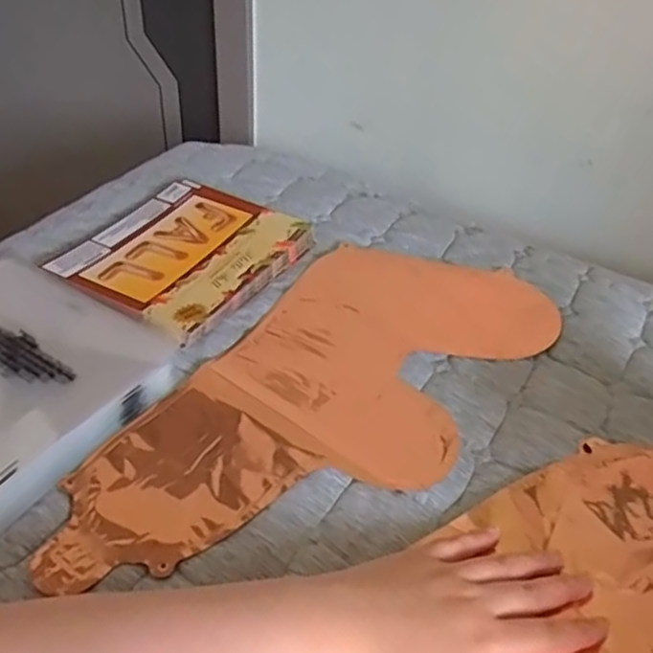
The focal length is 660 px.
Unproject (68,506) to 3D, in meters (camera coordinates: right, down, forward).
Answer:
(-0.163, 0.114, 0.419)

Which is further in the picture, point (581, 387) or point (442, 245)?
point (442, 245)

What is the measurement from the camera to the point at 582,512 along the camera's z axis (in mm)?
438

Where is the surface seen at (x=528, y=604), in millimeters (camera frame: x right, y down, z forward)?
(113, 157, 373)

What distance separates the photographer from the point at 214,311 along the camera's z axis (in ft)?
1.844

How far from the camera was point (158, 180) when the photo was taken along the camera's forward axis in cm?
73.6

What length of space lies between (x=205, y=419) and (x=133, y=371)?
2.78 inches

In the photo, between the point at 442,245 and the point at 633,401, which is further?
the point at 442,245

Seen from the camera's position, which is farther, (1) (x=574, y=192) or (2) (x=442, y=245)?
(1) (x=574, y=192)

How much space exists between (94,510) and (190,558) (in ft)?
0.230

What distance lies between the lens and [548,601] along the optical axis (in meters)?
0.381

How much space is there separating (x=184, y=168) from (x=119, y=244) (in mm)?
176

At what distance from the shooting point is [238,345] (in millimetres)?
541

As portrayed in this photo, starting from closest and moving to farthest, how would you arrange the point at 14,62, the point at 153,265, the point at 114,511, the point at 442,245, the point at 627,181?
the point at 114,511
the point at 153,265
the point at 442,245
the point at 627,181
the point at 14,62

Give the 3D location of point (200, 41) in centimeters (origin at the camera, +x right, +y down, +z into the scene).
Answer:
(-19.1, -43.3, 100.7)

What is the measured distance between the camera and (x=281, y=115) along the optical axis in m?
0.992

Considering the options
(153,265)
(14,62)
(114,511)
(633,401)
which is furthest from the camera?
(14,62)

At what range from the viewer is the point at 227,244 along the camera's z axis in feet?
2.075

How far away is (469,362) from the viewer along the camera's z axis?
54.8 cm

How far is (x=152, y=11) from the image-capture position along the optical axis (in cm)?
104.1

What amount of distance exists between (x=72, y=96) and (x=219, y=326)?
1.466 m

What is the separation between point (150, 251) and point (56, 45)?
1249 mm

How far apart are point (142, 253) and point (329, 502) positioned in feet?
1.012
